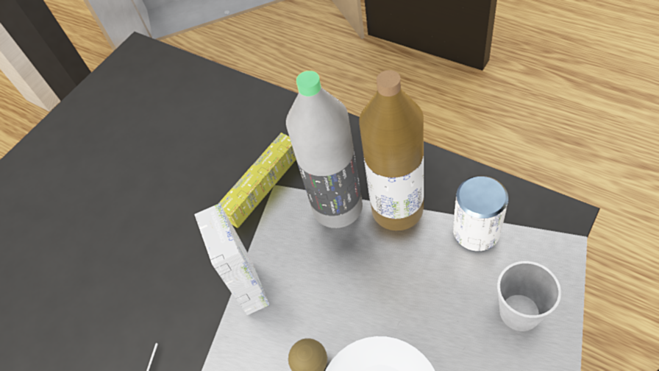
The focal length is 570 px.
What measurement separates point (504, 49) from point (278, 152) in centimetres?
143.5

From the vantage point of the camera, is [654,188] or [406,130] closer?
[406,130]

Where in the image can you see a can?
(479, 213)

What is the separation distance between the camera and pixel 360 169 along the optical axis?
3.383 ft

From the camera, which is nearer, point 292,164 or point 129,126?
point 292,164

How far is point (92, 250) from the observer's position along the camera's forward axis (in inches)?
39.84

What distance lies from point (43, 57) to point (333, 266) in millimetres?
1397

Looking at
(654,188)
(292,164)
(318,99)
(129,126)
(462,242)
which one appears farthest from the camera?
(654,188)

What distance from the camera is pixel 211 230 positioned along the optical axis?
0.782m

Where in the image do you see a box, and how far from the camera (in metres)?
(231, 258), 0.761 metres

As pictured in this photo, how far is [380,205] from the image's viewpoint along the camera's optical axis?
0.902 m

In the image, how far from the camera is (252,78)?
1.197m

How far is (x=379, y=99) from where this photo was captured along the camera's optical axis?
0.737 meters

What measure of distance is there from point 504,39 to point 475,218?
1.558 metres

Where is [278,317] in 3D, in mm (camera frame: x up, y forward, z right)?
(-206, 894, -80)

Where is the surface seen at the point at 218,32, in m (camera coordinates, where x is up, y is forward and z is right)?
(0.648, 2.434, -0.470)

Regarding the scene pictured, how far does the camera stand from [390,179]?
2.717 feet

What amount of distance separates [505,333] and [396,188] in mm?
264

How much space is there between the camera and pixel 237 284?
0.818 metres

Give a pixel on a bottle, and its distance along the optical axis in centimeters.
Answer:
(393, 154), 77.6 centimeters
